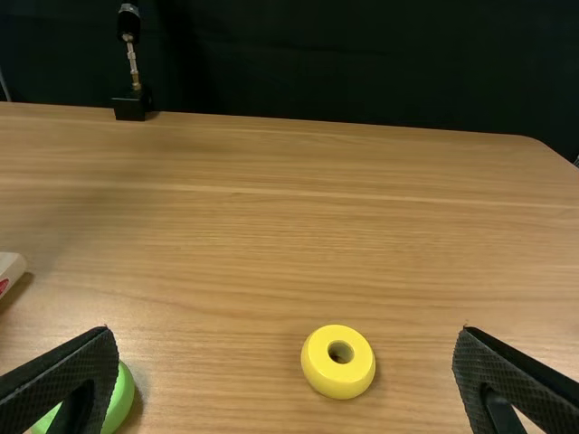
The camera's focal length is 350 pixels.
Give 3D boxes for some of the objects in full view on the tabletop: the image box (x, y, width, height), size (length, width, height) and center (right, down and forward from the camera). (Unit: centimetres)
yellow ring: [301, 325, 74, 75]; [4.5, 4.4, 2.2]; [3.0, 9.9, 23.3] cm

